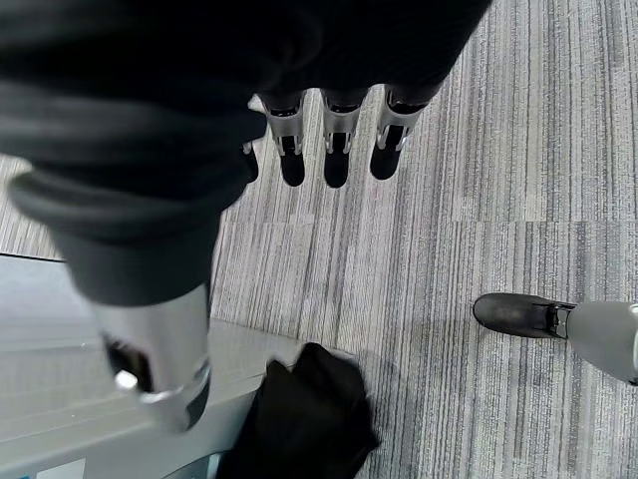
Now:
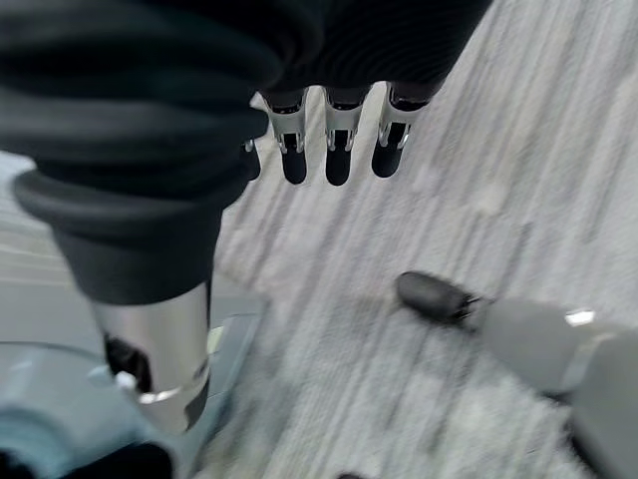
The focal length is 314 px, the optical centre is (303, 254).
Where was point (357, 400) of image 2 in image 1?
[478, 437]
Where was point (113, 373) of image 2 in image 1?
on the gripper
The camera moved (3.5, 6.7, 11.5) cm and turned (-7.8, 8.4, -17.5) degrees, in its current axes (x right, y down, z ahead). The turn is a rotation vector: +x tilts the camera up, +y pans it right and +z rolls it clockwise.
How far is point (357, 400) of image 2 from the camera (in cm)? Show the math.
In image 1: (478, 437)
Lens distortion: small
With the camera's turn undone = (478, 437) rotated by (7.8, -8.4, 17.5) degrees = (365, 408)
Parallax in x = 365 - 357 = 8 px, too small to triangulate
Depth: about 50.4 cm
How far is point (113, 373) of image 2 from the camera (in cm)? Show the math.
In image 1: it moves with the camera, so can't triangulate
Depth: about 9.5 cm
